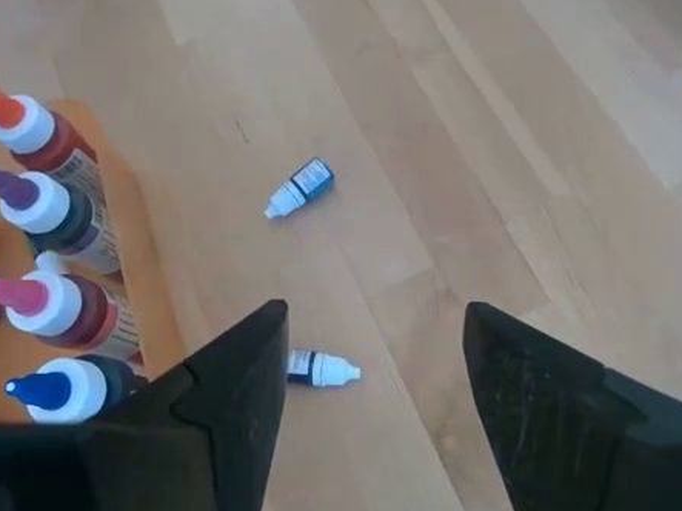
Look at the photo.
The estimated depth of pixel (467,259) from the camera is 29.6 cm.
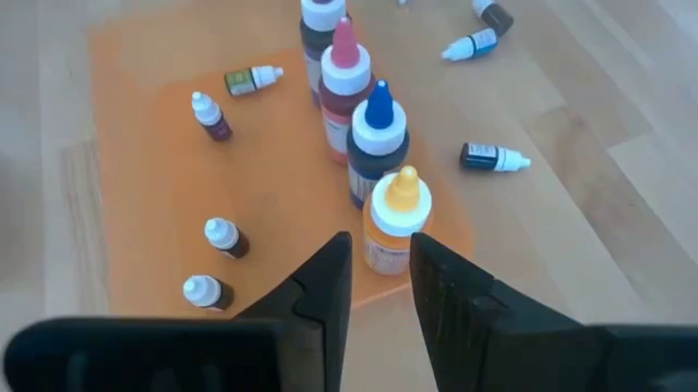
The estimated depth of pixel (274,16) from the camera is 34.3 cm.
